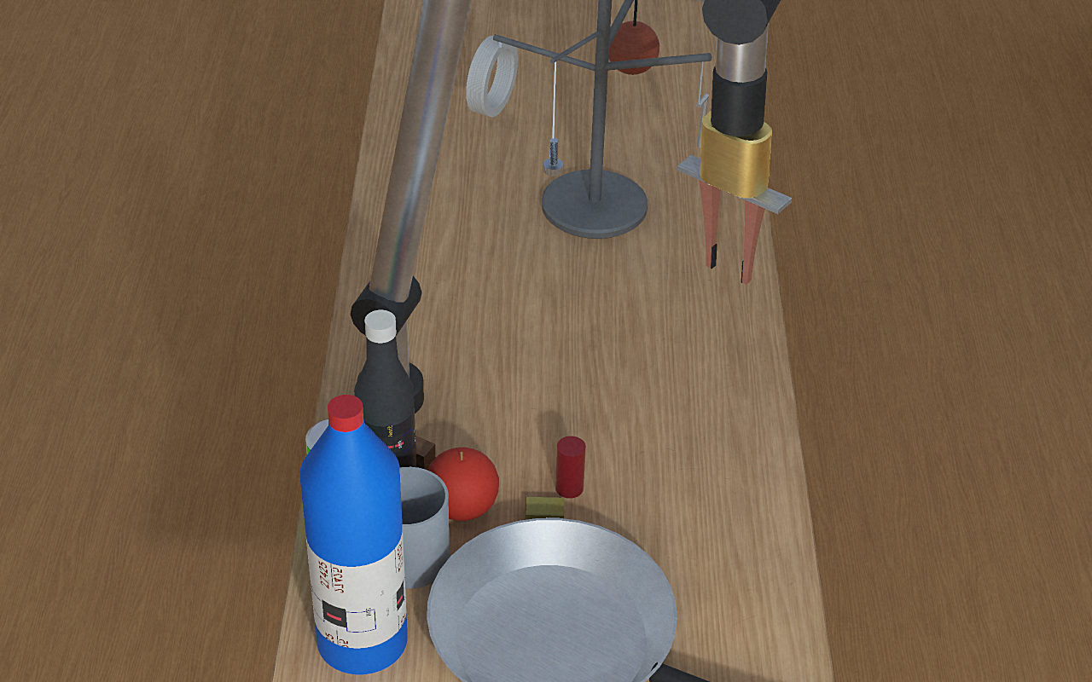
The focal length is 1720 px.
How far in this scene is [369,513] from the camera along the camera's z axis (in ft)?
4.93

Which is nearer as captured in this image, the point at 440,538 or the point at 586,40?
the point at 440,538

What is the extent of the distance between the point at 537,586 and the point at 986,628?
102.3cm

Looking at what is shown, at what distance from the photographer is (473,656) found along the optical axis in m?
1.66

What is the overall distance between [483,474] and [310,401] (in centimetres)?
111.6

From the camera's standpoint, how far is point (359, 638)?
160.8cm

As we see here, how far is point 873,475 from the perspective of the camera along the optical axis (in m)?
2.73

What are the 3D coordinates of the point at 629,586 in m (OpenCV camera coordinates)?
(0.083, 0.246, 1.717)

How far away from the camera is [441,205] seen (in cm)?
220.5

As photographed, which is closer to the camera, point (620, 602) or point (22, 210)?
point (620, 602)

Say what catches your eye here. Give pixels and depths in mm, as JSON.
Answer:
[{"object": "bottle", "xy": [355, 543], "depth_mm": 1521}, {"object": "bolt", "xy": [553, 163], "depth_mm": 2009}]

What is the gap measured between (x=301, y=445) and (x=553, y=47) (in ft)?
2.49

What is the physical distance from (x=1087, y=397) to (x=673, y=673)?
152.0 centimetres

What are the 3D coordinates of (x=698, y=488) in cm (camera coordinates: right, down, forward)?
(16.3, 15.7, 183.9)

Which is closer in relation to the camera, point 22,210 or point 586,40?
point 586,40

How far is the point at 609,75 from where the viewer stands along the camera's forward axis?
8.024 ft

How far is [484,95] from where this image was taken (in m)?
2.12

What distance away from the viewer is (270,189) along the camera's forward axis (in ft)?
10.70
